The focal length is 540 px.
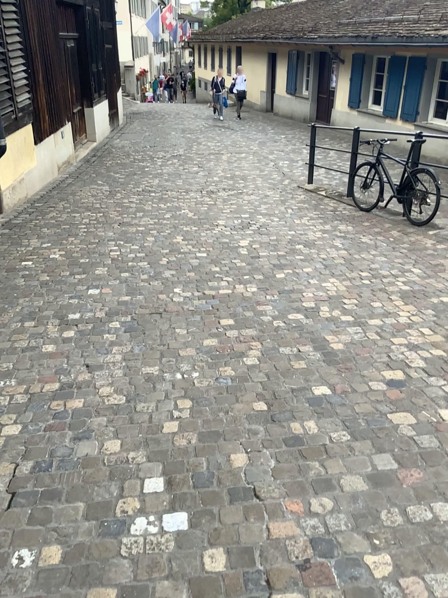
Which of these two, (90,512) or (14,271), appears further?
(14,271)

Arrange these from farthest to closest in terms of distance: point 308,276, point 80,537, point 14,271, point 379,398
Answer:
point 14,271 > point 308,276 > point 379,398 > point 80,537

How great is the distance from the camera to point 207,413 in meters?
2.60

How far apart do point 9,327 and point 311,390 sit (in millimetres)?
2088

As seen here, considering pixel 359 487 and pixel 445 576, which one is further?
pixel 359 487

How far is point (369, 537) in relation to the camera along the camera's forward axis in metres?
1.82

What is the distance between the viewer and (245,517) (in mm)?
1929

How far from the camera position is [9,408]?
268 cm

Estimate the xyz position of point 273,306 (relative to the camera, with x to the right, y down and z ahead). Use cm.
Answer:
(35, 6, 387)

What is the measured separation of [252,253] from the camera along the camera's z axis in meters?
4.94

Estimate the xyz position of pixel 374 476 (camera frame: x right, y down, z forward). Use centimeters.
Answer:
(59, 70, 212)

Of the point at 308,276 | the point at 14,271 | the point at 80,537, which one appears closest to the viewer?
the point at 80,537

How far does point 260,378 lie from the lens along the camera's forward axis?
2926 mm

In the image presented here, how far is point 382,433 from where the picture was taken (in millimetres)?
2394

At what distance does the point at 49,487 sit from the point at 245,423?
89 centimetres

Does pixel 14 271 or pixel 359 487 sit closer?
pixel 359 487

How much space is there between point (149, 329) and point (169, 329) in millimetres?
135

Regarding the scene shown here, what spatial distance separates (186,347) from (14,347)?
1.07 meters

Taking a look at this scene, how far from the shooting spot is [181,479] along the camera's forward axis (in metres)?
2.14

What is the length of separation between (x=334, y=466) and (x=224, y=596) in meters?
0.75

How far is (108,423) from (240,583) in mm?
1090

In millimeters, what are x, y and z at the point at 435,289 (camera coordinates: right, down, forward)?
(1624, -75, 4125)

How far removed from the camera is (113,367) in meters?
3.07
